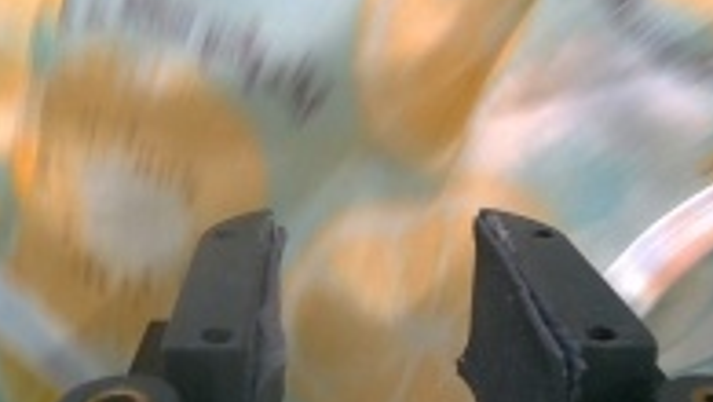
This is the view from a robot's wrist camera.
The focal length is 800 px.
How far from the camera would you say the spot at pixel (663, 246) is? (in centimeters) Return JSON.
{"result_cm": 14.0}
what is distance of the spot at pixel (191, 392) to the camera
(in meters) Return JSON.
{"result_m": 0.072}
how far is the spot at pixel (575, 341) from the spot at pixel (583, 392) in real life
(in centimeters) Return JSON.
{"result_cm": 0.5}
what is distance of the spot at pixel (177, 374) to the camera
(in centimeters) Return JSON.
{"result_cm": 7.1}
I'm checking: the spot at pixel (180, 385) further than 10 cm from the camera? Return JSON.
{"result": false}
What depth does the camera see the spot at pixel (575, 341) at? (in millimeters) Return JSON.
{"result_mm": 75}
